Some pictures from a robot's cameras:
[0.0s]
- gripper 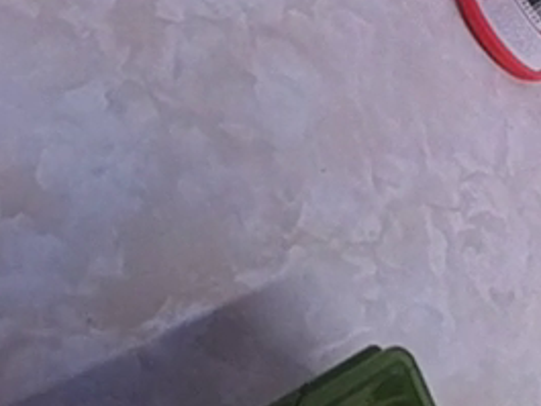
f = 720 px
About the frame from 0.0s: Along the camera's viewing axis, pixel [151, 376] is 12.7 cm out.
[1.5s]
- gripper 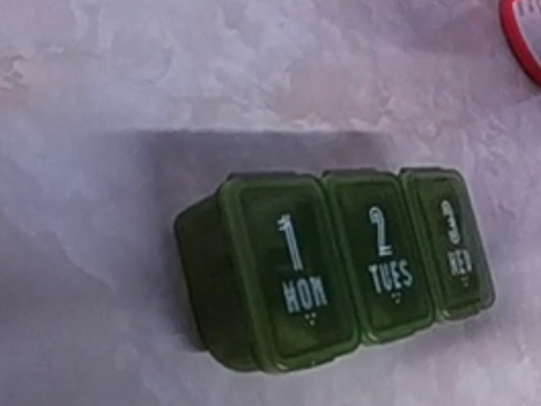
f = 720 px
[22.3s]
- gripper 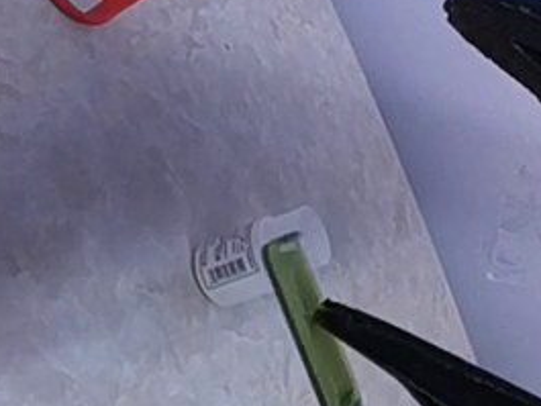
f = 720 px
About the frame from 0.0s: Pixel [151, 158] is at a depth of 14.5 cm.
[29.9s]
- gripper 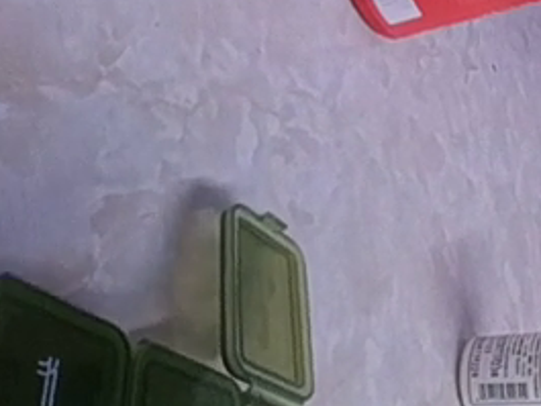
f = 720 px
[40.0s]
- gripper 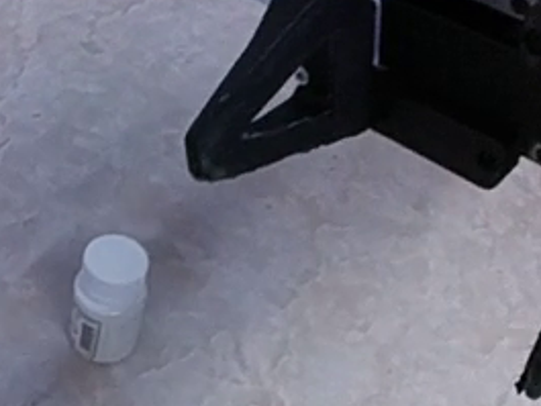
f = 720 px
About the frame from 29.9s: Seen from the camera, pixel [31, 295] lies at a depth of 9.2 cm.
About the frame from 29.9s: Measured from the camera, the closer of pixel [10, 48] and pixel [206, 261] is pixel [10, 48].
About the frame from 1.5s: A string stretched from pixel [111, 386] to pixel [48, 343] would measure 1.6 cm.
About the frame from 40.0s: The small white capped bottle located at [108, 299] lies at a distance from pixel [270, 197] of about 17.2 cm.
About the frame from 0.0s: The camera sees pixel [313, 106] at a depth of 17.7 cm.
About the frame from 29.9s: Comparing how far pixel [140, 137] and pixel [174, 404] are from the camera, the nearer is pixel [174, 404].
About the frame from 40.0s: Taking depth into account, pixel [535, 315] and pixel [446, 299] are 6.7 cm apart.
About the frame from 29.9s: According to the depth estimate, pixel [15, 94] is 12.7 cm from the camera.
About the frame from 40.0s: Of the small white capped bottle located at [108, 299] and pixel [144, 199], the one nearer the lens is the small white capped bottle located at [108, 299].
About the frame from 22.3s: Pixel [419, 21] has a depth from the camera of 75.7 cm.
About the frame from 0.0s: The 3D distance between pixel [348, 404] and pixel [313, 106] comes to 8.3 cm.
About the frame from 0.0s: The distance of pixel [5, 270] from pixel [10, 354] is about 1.5 cm.
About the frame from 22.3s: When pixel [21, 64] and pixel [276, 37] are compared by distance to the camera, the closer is pixel [21, 64].
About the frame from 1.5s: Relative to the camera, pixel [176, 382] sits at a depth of 14.8 cm.
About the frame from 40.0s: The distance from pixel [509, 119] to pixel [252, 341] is 20.5 cm.
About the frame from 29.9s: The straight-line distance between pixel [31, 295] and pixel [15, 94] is 5.0 cm.
